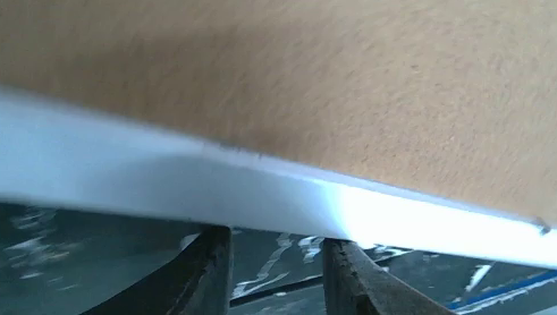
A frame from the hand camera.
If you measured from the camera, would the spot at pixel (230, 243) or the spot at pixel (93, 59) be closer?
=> That would be the spot at pixel (93, 59).
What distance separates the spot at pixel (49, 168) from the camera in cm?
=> The depth is 10.3 cm.
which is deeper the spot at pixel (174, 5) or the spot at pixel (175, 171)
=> Farther: the spot at pixel (175, 171)
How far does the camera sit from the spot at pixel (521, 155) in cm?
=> Somewhere near 16.7 cm.
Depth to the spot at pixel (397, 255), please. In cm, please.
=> About 20.8 cm from the camera.
